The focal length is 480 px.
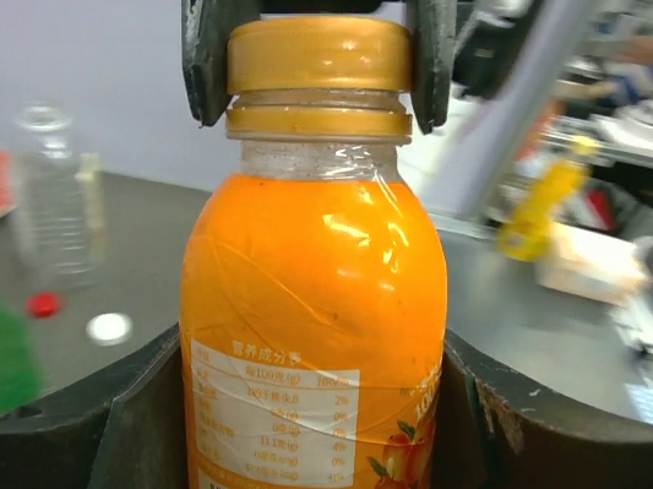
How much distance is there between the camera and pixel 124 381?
8.9 cm

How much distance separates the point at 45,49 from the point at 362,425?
821mm

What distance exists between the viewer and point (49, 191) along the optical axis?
0.49 metres

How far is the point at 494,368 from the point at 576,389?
2.163 feet

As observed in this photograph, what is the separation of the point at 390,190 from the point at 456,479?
0.06m

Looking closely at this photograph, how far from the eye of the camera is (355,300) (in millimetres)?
87

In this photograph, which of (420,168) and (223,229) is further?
(420,168)

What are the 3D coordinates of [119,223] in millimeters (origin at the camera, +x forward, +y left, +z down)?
(700, 308, -31)

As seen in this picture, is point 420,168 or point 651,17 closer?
point 420,168

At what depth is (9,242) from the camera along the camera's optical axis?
0.62 metres

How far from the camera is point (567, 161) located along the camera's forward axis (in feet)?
2.42

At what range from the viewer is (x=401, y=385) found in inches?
3.60

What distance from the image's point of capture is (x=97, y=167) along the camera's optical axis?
2.744 ft

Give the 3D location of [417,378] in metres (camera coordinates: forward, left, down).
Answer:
(0.094, -0.018, 0.026)

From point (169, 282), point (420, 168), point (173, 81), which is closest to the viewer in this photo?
point (420, 168)

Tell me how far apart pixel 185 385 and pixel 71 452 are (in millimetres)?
45

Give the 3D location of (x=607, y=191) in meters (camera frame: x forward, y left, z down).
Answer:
(0.962, -0.552, -0.103)

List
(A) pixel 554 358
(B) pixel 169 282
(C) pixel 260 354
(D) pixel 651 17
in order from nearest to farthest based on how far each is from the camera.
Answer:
(C) pixel 260 354 → (B) pixel 169 282 → (A) pixel 554 358 → (D) pixel 651 17

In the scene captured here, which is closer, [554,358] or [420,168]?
[420,168]

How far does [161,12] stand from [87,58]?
5.62 inches

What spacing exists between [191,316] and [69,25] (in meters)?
0.76

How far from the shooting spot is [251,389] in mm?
89

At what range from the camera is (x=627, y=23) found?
0.89m
